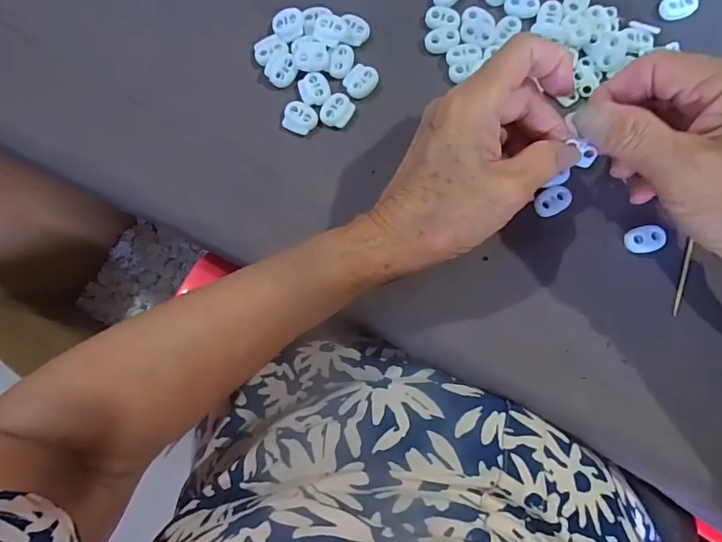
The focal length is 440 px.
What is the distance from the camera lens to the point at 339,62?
29.0cm

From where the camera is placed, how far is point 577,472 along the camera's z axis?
243 millimetres

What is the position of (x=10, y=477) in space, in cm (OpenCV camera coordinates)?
(-16.9, 9.9, 21.4)

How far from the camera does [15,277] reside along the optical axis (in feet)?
2.262

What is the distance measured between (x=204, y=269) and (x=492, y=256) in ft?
0.653

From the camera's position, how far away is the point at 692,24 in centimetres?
28.1

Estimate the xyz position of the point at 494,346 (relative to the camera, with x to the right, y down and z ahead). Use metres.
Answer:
(0.080, 0.045, 0.266)

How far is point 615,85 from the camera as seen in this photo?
8.80 inches

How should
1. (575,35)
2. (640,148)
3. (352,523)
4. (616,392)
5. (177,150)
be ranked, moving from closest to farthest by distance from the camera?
(352,523), (640,148), (616,392), (575,35), (177,150)

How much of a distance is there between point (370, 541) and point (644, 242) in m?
0.220

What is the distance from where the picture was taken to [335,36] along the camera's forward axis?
0.946ft

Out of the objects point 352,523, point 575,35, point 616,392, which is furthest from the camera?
point 575,35

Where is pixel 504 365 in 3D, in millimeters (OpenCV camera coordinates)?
(86, 56, 264)

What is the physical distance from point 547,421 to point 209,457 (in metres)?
0.218

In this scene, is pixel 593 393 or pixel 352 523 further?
pixel 593 393

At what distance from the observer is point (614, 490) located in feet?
0.840

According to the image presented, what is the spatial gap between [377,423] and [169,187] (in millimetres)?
401

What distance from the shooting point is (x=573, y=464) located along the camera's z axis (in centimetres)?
24.6

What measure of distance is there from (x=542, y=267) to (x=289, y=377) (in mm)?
178

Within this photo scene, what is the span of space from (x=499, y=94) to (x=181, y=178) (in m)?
0.422

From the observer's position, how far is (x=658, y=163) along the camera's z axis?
0.667ft

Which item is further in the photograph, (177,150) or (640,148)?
(177,150)

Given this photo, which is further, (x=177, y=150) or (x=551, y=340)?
(x=177, y=150)
